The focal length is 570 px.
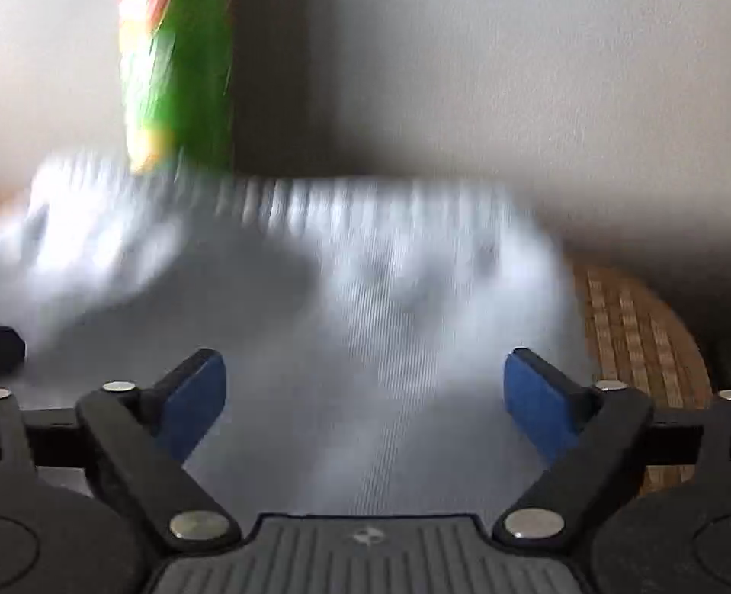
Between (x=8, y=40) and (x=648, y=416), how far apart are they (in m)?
0.561

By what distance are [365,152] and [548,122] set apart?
13.7 cm

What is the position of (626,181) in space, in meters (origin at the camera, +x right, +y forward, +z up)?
(0.192, 0.377, 0.081)

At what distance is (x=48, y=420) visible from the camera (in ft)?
0.268

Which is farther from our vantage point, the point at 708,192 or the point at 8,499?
the point at 708,192

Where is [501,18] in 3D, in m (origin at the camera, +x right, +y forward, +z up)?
(0.091, 0.333, 0.182)

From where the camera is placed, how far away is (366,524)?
63mm

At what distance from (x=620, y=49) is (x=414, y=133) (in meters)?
0.161

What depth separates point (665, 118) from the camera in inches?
13.50

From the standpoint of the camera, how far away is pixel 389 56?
0.368m

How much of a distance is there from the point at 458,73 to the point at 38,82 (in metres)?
0.373

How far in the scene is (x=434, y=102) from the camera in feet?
1.246

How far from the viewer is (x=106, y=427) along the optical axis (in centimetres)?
8.1

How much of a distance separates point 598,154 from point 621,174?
2.4 centimetres

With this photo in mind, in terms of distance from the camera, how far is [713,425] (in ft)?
0.256

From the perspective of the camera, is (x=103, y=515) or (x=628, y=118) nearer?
(x=103, y=515)

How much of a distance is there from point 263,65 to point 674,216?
330mm

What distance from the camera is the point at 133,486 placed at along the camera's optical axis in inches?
2.66

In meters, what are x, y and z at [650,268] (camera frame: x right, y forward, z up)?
(0.225, 0.407, 0.019)

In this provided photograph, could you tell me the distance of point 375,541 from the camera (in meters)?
0.060

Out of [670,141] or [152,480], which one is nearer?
[152,480]
